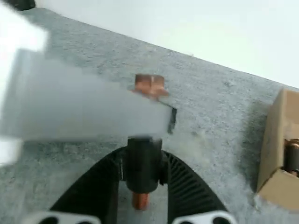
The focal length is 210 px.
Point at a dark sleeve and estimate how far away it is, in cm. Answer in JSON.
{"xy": [142, 154], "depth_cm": 11.0}
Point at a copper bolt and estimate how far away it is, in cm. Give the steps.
Location: (149, 84)
Endpoints: (134, 83), (164, 88)
Apparent span = √((164 − 134)² + (88 − 83)²) = 30 px
Actual span ≈ 1.4 cm
Depth = focal length × actual span ÷ apparent span = 210 × 1.4 ÷ 30 = 9.8 cm
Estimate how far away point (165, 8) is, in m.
0.444
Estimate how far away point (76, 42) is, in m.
0.525
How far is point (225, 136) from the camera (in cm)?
29.4
